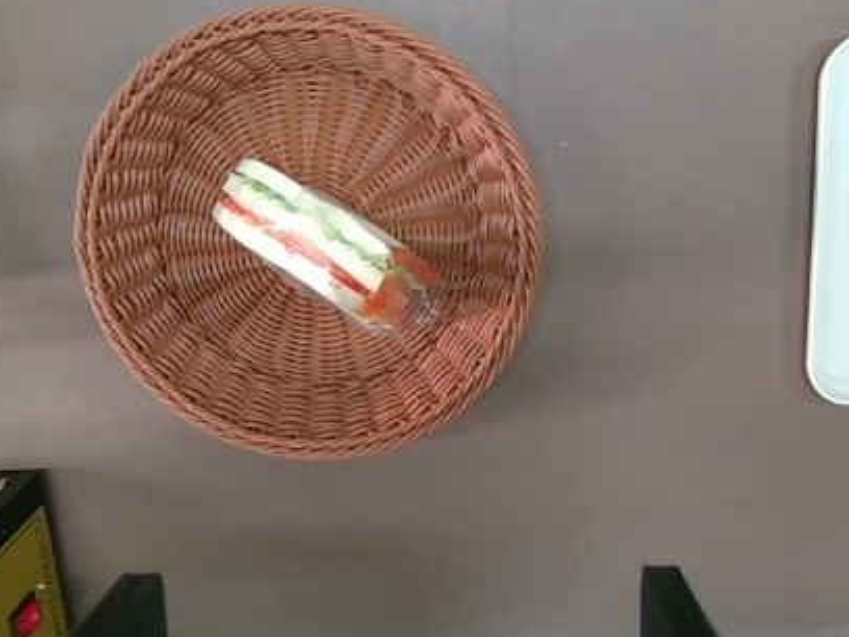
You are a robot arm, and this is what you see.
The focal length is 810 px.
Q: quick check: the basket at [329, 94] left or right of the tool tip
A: Left
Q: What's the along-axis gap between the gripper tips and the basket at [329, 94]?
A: About 39.2 cm
